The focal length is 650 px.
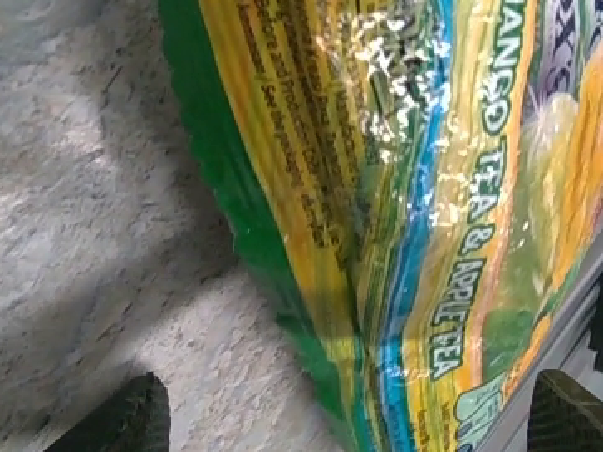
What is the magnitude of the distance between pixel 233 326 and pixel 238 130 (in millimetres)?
43

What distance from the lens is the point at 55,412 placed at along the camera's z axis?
0.087 m

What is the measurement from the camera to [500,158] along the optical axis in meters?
0.085

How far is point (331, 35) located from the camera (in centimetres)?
6.6

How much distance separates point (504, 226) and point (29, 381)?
0.215 ft

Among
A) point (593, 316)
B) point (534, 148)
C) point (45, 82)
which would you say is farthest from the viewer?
point (593, 316)

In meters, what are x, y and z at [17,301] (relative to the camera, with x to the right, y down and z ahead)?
(-0.032, 0.009, 0.077)

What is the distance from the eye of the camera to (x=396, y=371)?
0.100m

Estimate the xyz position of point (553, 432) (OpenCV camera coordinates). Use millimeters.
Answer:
(33, 27, 84)

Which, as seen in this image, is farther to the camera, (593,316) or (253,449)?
(593,316)

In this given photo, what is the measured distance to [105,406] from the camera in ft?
0.273

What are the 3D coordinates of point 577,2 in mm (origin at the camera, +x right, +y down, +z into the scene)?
(39, -31, 87)

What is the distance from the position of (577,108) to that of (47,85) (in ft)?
0.245

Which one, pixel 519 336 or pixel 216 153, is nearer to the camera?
pixel 216 153

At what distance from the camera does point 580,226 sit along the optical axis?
0.114m

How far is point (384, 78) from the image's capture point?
70 mm

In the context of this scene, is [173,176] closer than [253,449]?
Yes

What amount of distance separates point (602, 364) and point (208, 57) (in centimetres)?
32.1

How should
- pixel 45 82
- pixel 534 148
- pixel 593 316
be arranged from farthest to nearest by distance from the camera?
pixel 593 316
pixel 534 148
pixel 45 82

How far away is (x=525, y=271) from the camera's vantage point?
4.06 inches

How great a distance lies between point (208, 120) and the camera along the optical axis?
0.255 feet

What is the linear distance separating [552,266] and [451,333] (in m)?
0.024
